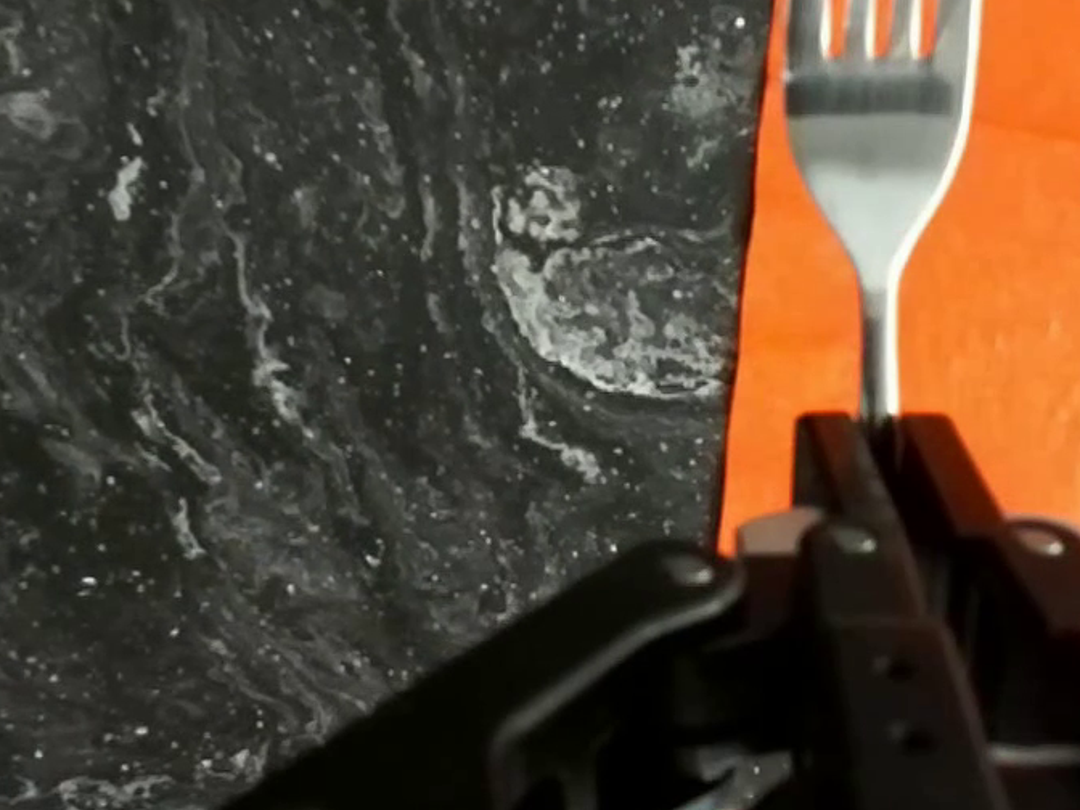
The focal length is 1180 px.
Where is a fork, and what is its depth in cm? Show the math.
Location: (878, 108)
Opposite edges: (783, 96), (969, 109)
Size in pixels = sqrt((969 - 783)^2 + (109 - 96)^2) = 186 px
Physical size: about 2.7 cm
Distance from the camera = focal length * physical size / size in pixels = 1180 * 2.7 / 186 = 17.1 cm
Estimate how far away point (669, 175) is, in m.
0.266
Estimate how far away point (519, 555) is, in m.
0.252
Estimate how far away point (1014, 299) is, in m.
0.284
